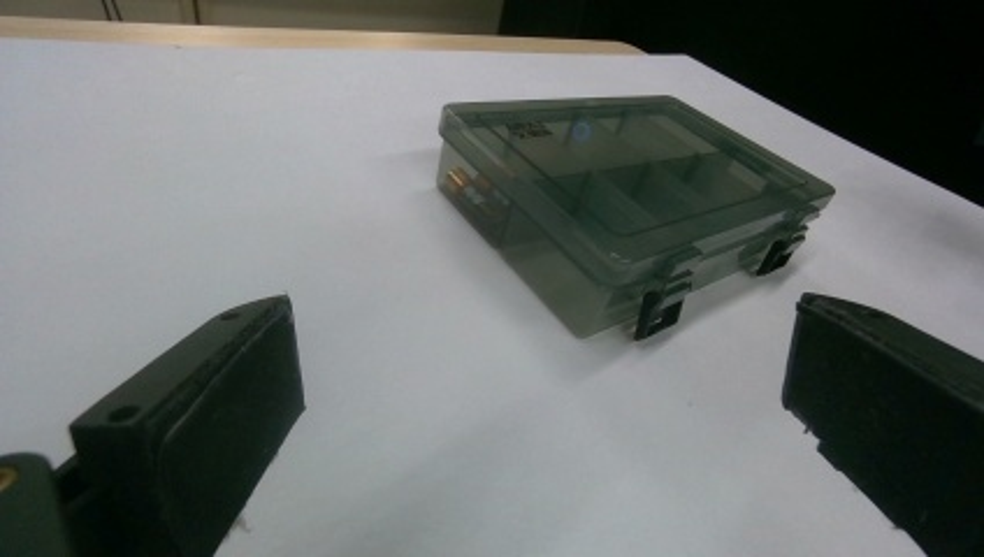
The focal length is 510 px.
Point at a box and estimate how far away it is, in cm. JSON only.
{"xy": [627, 203], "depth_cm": 22.9}
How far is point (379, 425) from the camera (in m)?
0.167
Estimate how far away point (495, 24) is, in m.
1.910
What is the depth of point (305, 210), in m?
0.240
